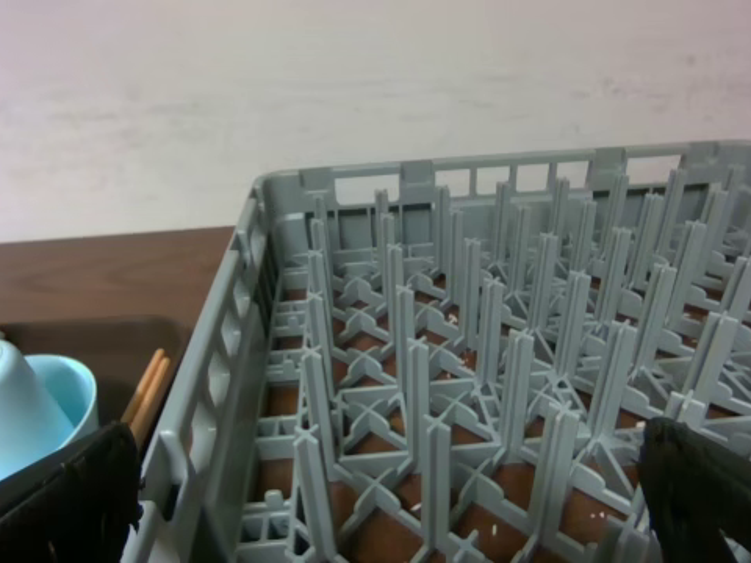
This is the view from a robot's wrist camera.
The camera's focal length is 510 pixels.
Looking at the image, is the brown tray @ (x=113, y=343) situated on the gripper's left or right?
left
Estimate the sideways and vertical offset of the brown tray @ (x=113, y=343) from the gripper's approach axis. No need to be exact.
left: 22 centimetres and down: 15 centimetres
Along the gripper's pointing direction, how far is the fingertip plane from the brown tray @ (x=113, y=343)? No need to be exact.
about 28 centimetres
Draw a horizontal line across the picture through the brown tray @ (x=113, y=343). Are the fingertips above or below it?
below
